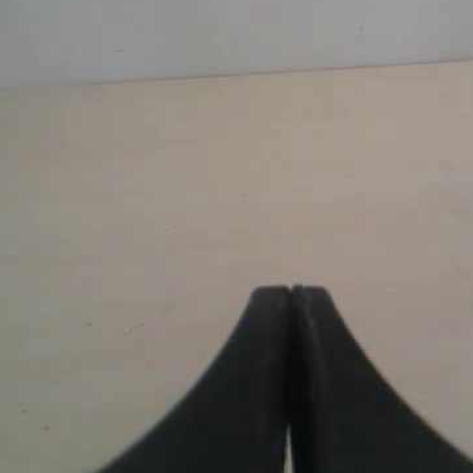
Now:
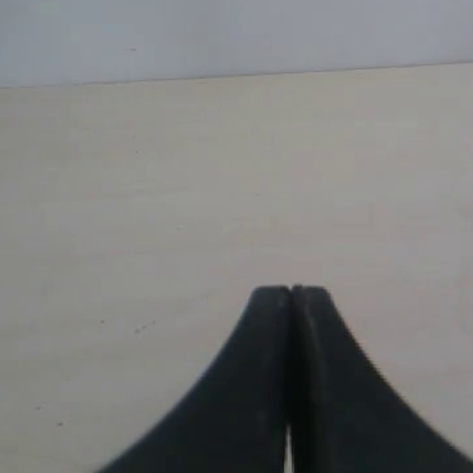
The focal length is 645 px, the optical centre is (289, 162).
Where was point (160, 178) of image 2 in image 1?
[148, 179]
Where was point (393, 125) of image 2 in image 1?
[381, 124]
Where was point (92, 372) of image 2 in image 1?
[79, 375]
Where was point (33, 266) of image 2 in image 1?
[19, 269]
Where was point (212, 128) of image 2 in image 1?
[199, 129]
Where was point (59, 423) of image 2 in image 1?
[45, 427]
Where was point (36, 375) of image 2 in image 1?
[22, 379]
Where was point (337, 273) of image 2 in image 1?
[324, 273]
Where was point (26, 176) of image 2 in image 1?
[12, 180]
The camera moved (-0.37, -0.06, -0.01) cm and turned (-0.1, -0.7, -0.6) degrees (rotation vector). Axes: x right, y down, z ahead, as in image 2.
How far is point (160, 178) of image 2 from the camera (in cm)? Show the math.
In image 1: (148, 179)
Lens distortion: small
Corrected for the turn = (148, 179) rotated by (0.1, 0.7, 0.6) degrees = (156, 176)
Disparity in x = 156 − 160 = -4 px, too small to triangulate
Estimated depth ≈ 51.4 cm
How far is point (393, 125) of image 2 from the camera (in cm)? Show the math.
In image 1: (381, 124)
Lens distortion: small
Corrected for the turn = (381, 124) rotated by (0.1, 0.7, 0.6) degrees = (389, 124)
Disparity in x = 389 − 393 = -4 px, too small to triangulate
Estimated depth ≈ 59.2 cm
